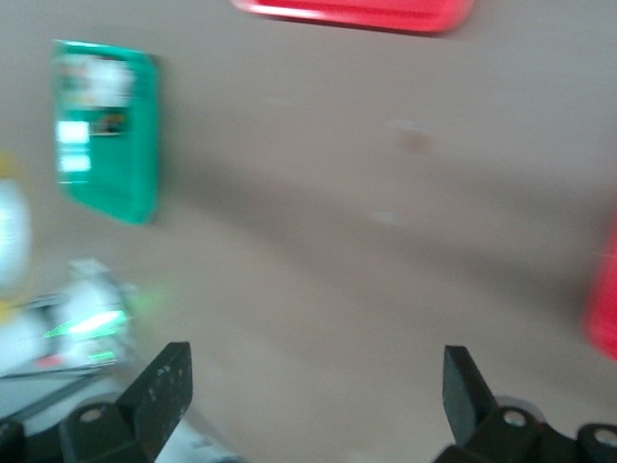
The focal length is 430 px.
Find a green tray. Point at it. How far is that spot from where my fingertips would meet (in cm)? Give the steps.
Where the fingertips would meet: pixel (321, 354), depth ≈ 16.4 cm
Green tray: pixel (104, 84), depth ≈ 80.6 cm
Ahead = object depth - fingertip depth = 80.6 - 16.4 = 64.2 cm
Right of the fingertips ≈ -45.3 cm
Down from the fingertips ≈ -27.4 cm
Distance = sqrt(ahead^2 + right^2 + down^2) = sqrt(64.2^2 + (-45.3)^2 + (-27.4)^2) = 83.2 cm
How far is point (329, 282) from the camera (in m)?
0.678
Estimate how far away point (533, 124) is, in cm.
48.9
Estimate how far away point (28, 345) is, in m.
0.881
